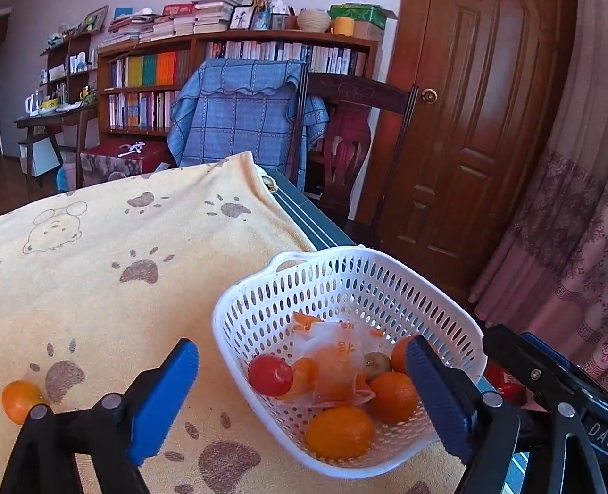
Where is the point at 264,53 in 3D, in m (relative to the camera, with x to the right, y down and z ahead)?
(-0.169, -0.846, 1.054)

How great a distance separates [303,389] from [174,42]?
154.4 cm

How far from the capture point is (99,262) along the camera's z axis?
0.905 ft

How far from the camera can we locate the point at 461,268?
1431mm

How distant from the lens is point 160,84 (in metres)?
1.275

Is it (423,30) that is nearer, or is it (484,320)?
(423,30)

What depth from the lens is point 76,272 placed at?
255 mm

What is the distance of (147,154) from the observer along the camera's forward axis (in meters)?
1.148

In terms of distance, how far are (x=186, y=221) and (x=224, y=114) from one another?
2.756 ft

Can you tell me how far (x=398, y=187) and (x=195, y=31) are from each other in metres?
1.243

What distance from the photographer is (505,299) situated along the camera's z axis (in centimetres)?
109.7

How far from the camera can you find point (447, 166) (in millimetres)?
1224

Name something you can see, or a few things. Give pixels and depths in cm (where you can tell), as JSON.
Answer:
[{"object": "red tomato", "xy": [271, 374], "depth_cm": 18.2}, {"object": "white perforated basket", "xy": [257, 308], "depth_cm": 22.5}, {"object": "bookshelf", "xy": [196, 50], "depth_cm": 106.0}, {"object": "curtain", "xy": [597, 214]}, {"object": "brown door", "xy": [484, 105], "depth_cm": 102.0}, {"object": "yellow paw-print towel", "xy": [92, 256], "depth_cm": 27.9}]

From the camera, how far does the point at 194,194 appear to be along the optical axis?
0.413 m

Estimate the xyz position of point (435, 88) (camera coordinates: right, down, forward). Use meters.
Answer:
(0.584, -0.711, 1.064)

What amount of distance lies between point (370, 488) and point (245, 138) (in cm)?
110.7

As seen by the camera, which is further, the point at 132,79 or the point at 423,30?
the point at 132,79

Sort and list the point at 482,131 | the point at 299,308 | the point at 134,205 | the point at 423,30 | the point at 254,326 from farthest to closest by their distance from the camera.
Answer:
the point at 482,131 → the point at 423,30 → the point at 134,205 → the point at 299,308 → the point at 254,326
